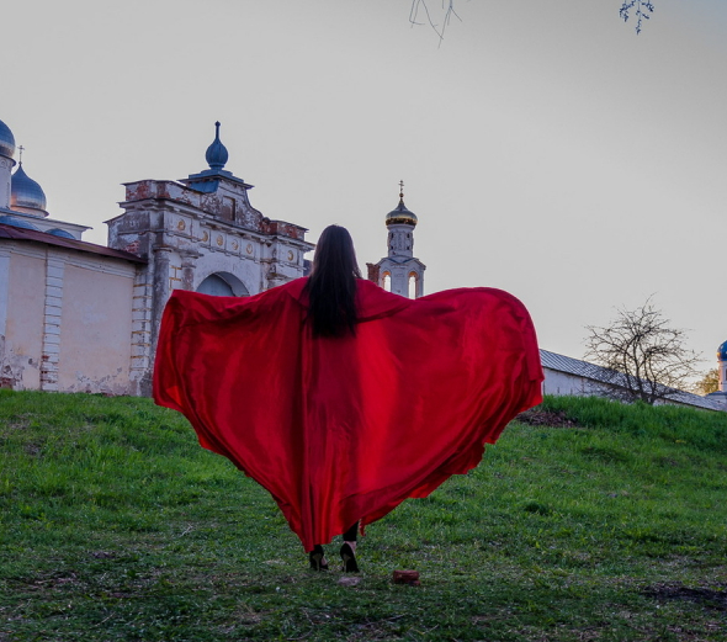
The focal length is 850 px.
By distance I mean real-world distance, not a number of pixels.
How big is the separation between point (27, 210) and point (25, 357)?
29.8 m

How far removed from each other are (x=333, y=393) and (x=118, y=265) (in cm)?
1663

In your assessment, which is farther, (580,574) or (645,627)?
(580,574)

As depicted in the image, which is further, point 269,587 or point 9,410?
point 9,410

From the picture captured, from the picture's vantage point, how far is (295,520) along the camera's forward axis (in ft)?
17.1

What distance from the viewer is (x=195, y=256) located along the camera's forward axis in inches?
875

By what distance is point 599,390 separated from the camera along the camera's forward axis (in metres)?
39.4

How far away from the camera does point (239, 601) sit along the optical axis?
430 centimetres

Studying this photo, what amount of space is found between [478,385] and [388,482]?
0.86 m

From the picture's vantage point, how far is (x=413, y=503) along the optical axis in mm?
8781

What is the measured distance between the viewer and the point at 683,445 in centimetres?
1452

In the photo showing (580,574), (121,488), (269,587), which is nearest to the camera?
(269,587)

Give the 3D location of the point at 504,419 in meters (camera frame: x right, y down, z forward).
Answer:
(0.90, 0.63, 5.43)

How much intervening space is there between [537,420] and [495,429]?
10.4 metres

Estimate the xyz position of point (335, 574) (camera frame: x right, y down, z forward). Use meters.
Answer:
(-0.17, 1.52, 5.12)

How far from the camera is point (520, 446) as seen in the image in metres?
13.0

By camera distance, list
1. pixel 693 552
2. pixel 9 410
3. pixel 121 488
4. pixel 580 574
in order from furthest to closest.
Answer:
pixel 9 410 > pixel 121 488 > pixel 693 552 > pixel 580 574

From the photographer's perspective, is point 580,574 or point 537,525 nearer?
point 580,574

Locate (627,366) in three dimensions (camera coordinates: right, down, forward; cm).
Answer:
(1118, 193, 3603)

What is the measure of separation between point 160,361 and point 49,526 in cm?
210

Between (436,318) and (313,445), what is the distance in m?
1.19

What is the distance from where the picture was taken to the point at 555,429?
1453 centimetres

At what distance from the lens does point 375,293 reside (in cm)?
563
